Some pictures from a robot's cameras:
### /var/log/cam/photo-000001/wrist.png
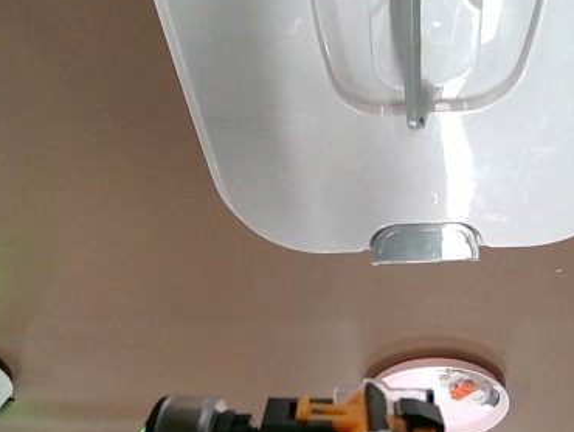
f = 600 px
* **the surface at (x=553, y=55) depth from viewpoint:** 26.6cm.
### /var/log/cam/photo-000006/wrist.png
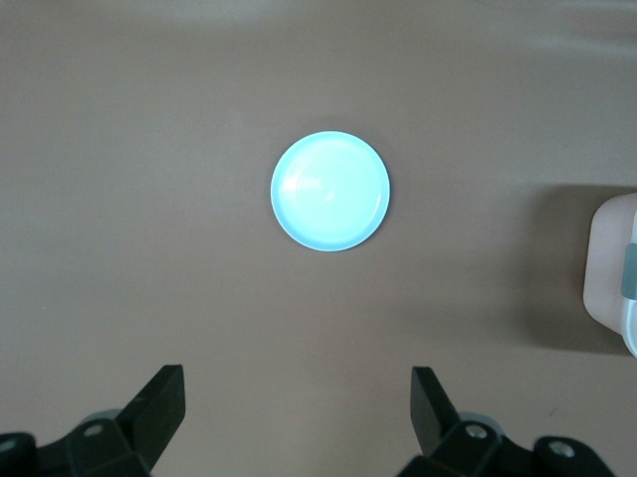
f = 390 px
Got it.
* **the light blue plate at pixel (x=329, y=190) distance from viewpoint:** 61.3cm.
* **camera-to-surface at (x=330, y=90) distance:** 60.9cm.
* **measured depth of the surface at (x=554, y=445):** 9.7cm.
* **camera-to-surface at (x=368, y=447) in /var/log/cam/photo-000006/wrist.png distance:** 64.5cm.
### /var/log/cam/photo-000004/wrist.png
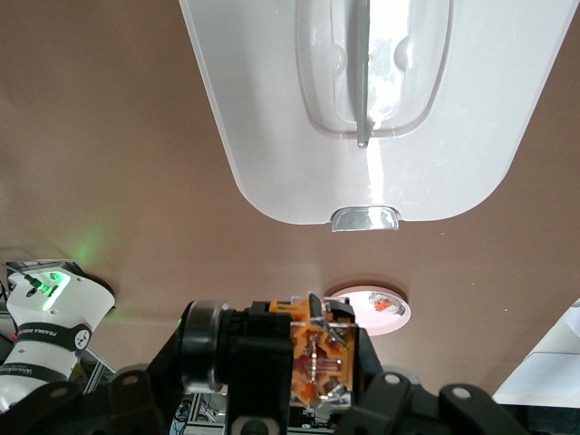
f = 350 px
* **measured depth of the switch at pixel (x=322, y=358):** 12.8cm.
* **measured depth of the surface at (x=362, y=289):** 67.4cm.
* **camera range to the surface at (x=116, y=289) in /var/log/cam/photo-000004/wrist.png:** 76.5cm.
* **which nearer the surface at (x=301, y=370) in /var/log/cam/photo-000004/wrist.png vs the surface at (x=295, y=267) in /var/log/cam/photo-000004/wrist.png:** The surface at (x=301, y=370) in /var/log/cam/photo-000004/wrist.png.
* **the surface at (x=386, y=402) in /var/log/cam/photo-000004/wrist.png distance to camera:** 9.9cm.
